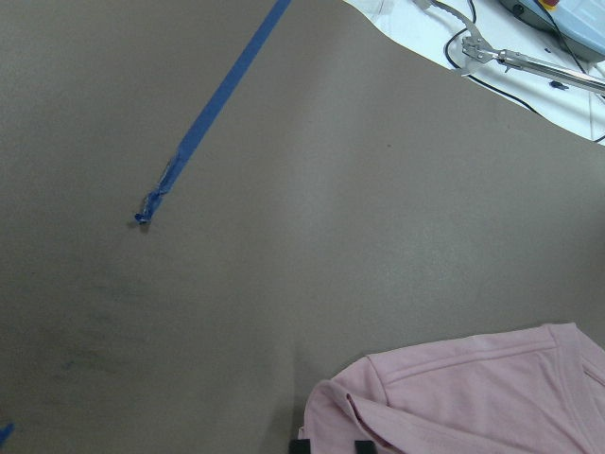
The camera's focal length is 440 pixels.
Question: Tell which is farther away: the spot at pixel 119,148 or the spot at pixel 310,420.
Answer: the spot at pixel 119,148

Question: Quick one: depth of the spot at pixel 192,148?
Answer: 27.1 centimetres

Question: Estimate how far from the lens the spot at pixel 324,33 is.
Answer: 35.7 centimetres

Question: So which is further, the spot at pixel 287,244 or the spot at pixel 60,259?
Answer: the spot at pixel 287,244

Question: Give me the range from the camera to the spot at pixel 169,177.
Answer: 25.7 centimetres

